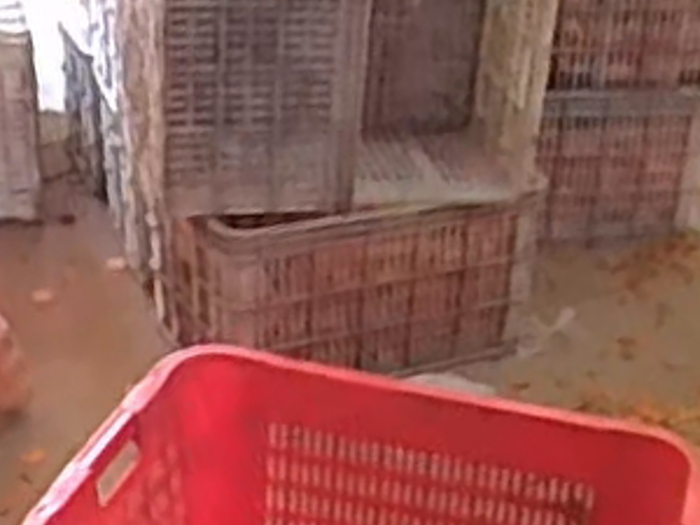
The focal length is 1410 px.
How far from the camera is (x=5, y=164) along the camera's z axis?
2.637 metres

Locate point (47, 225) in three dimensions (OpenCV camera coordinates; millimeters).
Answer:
(-563, -68, 2681)

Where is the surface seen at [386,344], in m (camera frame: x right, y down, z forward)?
(0.057, 0.130, 2.232)

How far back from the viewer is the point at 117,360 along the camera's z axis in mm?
2299

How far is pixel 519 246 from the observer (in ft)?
7.480

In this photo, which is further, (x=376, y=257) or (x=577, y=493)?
(x=376, y=257)

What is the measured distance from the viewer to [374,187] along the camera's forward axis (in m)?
2.139

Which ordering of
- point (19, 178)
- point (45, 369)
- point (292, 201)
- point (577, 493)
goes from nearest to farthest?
1. point (577, 493)
2. point (292, 201)
3. point (45, 369)
4. point (19, 178)

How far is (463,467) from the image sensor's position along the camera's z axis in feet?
5.290

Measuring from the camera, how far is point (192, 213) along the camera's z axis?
2.018 meters

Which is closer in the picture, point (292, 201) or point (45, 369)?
point (292, 201)

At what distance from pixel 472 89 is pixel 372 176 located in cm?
39.8

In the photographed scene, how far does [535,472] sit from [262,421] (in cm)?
32.1

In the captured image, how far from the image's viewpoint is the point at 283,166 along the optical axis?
6.672 feet

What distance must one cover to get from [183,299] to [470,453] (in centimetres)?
72.7

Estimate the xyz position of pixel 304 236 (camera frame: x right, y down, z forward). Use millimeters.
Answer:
(-66, -37, 2081)

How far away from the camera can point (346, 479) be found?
1.654 meters

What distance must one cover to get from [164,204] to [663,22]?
1.219 meters

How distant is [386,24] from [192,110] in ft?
1.467

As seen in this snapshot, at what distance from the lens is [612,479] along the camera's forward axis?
151.5cm

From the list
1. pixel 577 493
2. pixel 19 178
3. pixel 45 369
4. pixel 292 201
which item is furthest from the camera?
pixel 19 178

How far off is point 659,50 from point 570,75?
0.660 ft
